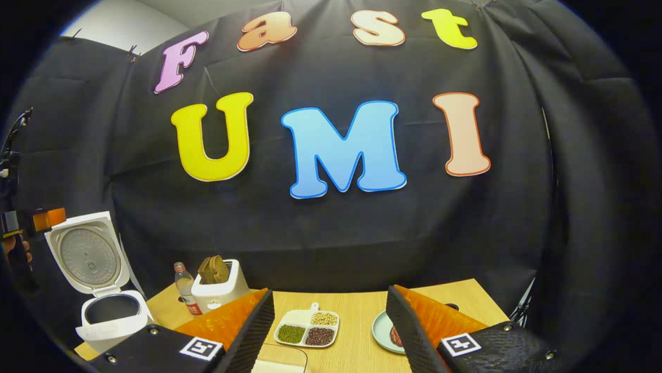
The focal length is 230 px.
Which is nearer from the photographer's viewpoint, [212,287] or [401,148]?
[212,287]

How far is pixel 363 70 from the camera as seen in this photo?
59.5 cm

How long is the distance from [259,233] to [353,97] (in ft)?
1.817

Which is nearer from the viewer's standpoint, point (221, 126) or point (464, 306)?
point (464, 306)

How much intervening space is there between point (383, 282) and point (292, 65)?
0.846 m

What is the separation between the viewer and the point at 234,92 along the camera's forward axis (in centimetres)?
63.2

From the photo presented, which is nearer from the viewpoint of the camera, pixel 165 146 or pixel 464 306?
pixel 464 306

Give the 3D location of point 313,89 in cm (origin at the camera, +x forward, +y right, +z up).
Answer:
(61.4, -5.1, 33.0)

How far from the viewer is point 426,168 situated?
61.5cm

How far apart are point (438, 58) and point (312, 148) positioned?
54.2 cm

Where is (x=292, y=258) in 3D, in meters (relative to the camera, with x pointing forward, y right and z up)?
(0.678, -0.123, -0.260)

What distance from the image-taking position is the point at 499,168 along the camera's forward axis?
578 mm

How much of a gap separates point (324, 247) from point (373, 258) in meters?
0.156

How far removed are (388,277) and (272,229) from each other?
41.6 cm

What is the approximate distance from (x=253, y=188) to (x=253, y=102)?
0.307m

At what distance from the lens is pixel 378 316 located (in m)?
0.481

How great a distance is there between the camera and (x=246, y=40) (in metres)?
0.607

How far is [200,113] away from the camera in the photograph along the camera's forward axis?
0.644 metres

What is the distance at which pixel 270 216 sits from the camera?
0.668 metres

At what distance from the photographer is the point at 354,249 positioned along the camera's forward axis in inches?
25.89

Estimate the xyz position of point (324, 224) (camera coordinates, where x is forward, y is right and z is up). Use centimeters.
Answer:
(65.7, -1.9, -12.8)
